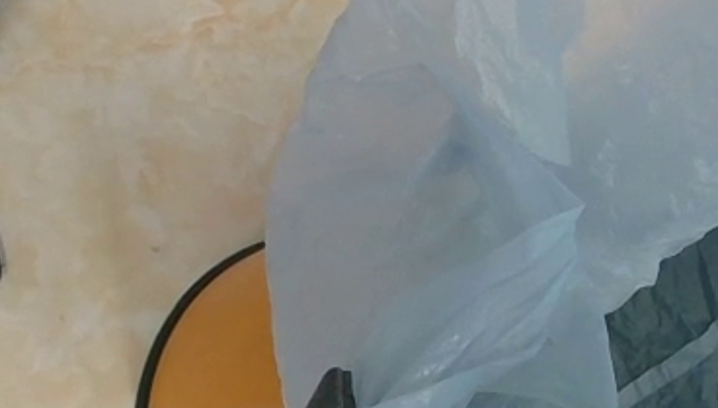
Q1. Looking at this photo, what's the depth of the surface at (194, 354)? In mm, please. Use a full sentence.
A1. The range from the camera to the surface at (194, 354) is 471 mm.

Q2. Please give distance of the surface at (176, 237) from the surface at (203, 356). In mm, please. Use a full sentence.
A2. Measured point to point, the surface at (176, 237) and the surface at (203, 356) are 70 mm apart.

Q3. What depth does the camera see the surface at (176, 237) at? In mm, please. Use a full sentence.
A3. In this image, the depth of the surface at (176, 237) is roughly 486 mm.

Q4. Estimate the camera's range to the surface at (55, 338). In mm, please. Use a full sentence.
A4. From the lens, the surface at (55, 338) is about 444 mm away.

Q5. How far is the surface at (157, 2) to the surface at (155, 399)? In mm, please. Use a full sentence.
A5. The distance of the surface at (157, 2) from the surface at (155, 399) is about 234 mm.

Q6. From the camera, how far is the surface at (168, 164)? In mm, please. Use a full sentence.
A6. In camera coordinates, the surface at (168, 164) has a depth of 494 mm.

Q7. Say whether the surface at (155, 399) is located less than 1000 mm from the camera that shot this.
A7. yes

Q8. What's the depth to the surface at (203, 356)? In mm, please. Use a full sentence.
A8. From the lens, the surface at (203, 356) is about 473 mm away.

